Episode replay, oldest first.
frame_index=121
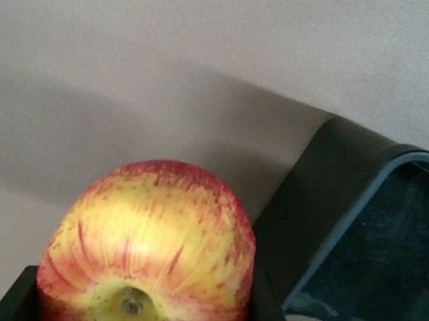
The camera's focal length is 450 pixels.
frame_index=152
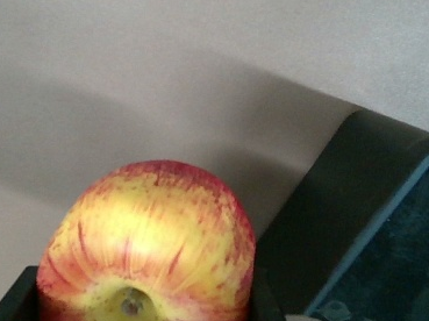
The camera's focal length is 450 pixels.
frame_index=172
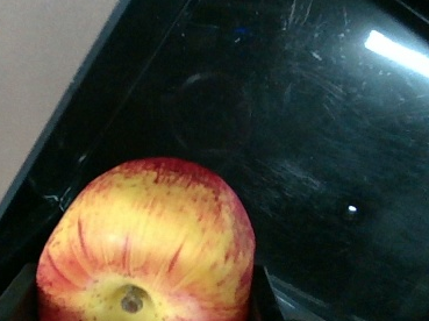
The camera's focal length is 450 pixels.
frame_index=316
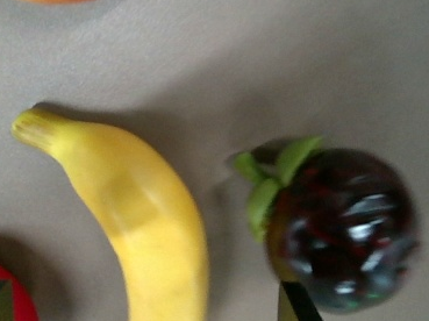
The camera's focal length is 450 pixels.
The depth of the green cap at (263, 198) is 6.7 in.
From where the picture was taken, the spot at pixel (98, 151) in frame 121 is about 10.3 in away.
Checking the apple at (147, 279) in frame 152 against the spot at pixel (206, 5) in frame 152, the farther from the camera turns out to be the spot at pixel (206, 5) in frame 152.
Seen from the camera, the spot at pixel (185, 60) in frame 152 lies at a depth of 9.5 in.
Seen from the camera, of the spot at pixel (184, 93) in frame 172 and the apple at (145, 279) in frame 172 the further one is the spot at pixel (184, 93) in frame 172.
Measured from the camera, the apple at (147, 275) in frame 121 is 4.9 in away.
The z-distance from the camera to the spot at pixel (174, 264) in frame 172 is 4.8 in.
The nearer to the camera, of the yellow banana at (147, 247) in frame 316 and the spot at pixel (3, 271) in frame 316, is the yellow banana at (147, 247) in frame 316.
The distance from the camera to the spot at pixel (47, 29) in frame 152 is 9.3 in.
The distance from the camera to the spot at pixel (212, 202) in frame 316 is 8.4 in.
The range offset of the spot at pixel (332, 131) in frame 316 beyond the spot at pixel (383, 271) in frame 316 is 1.4 in.
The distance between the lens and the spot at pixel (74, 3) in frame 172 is 9.9 in.
